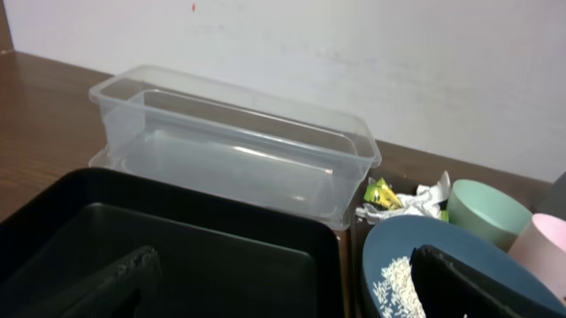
Sideways bump of the pink cup located at 537,250 with the gripper: trailing edge is right or left, camera view? left
If this photo were cropped to just its right half, would most of the blue plate located at 403,232 survive the crop? yes
